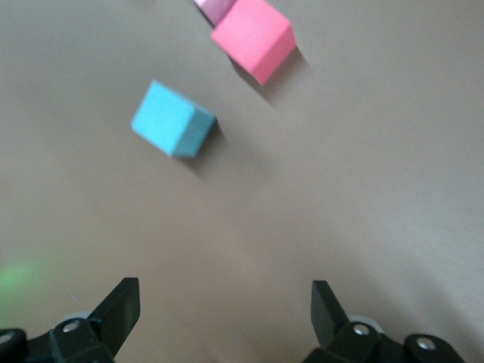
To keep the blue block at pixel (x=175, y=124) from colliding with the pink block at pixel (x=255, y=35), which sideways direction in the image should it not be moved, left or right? right
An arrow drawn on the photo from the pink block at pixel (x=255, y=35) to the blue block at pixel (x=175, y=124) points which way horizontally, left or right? left
